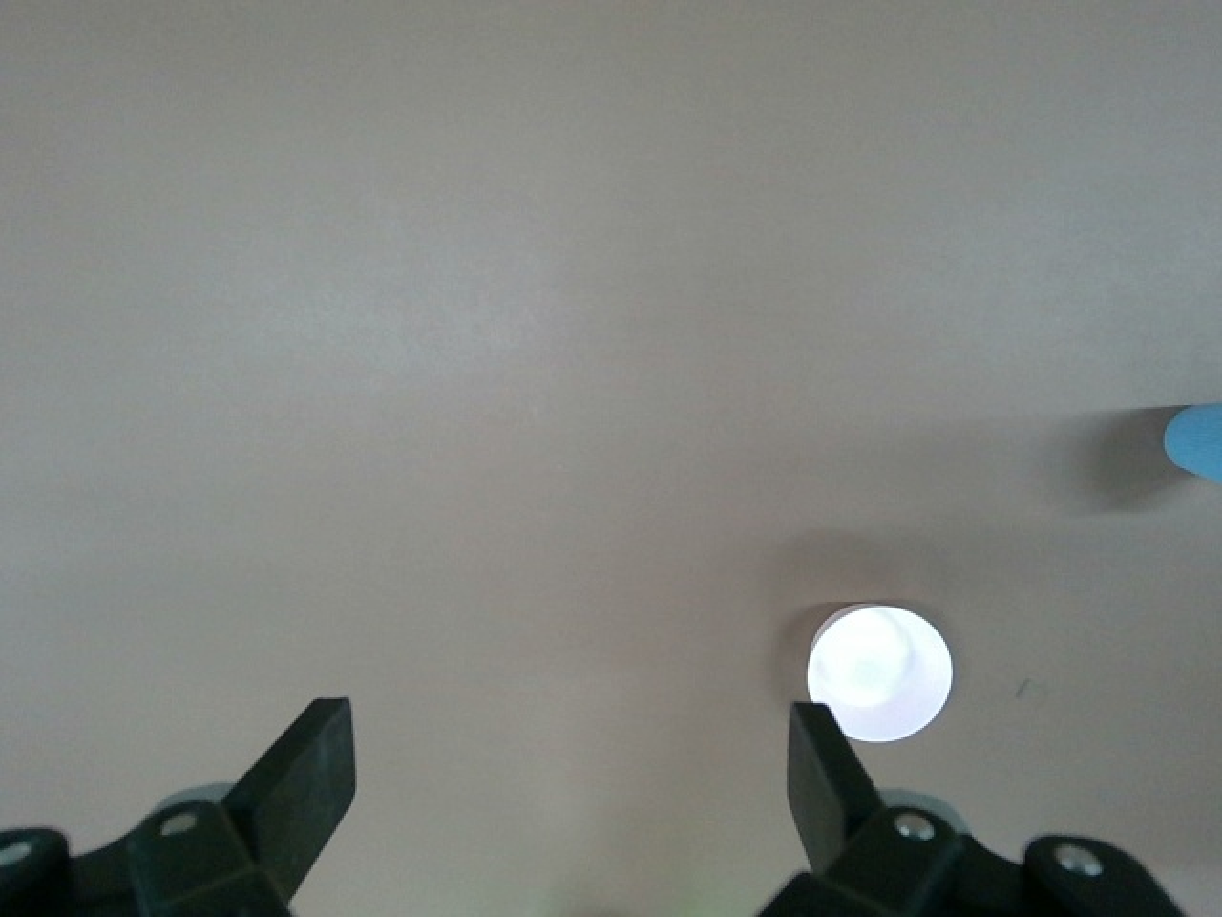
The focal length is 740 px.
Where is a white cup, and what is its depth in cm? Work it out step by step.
Pixel: (879, 675)
Opposite edges: (828, 618), (931, 721)
Apparent size = sqrt((931 - 828)^2 + (721 - 618)^2) = 146 px
True size: about 12.3 cm
Distance from the camera = focal length * true size / apparent size = 740 * 12.3 / 146 = 62.3 cm
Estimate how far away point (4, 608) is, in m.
0.697
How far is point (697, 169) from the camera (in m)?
0.605
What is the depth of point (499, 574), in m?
0.662
